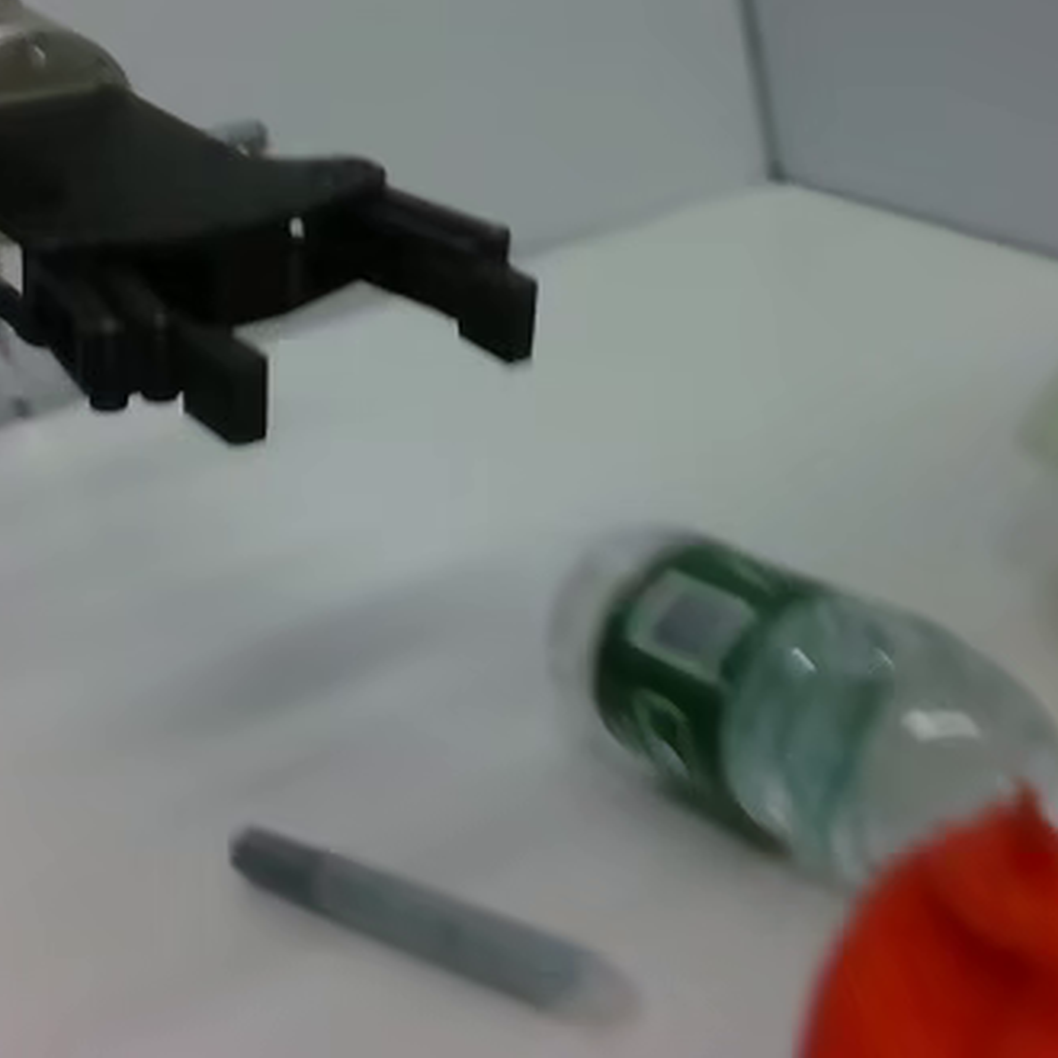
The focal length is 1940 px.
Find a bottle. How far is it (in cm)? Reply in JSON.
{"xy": [809, 713], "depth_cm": 42.7}
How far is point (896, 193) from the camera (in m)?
0.927
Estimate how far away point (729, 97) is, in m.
1.009
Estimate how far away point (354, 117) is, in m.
0.936
